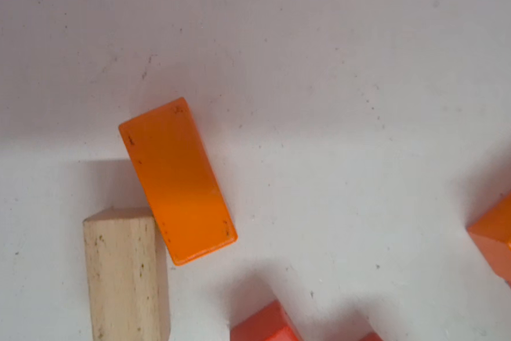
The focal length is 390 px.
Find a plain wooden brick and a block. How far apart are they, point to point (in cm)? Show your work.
Plain wooden brick: at (125, 255), depth: about 15.9 cm
Block: at (160, 136), depth: about 15.5 cm
Offset in the image plane: about 4.7 cm
Depth offset = 15.9 - 15.5 = 0.4 cm
Total distance = sqrt(offset in the image plane^2 + depth offset^2) = sqrt(4.7^2 + 0.4^2) = 4.7 cm
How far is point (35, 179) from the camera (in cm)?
18.2
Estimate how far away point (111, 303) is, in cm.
16.1
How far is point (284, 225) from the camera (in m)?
0.190
